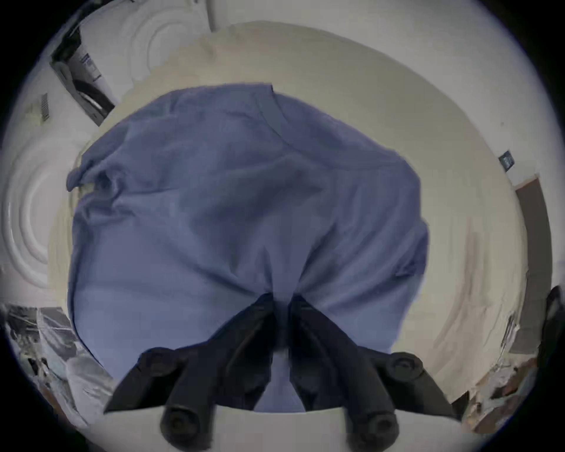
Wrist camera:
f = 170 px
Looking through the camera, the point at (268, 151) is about 13.9 centimeters away.
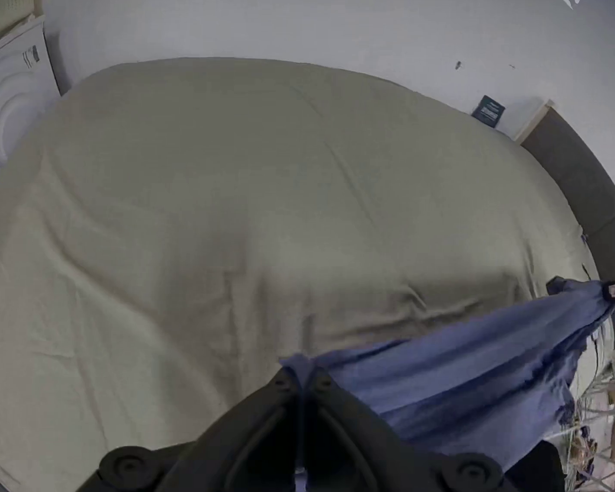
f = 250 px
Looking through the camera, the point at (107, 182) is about 28.8 centimeters away.
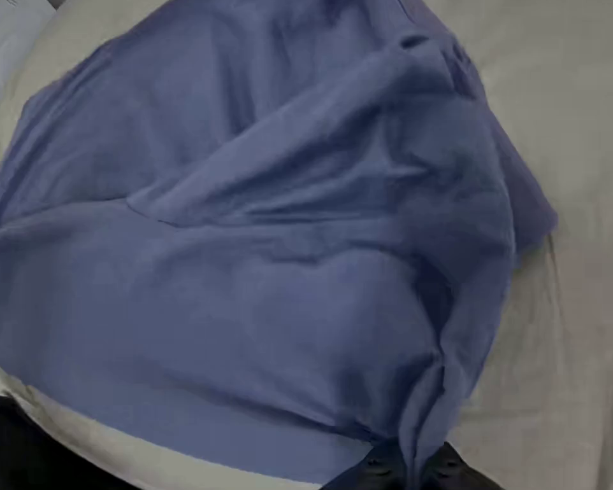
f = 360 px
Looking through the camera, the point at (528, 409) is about 10.1 centimeters away.
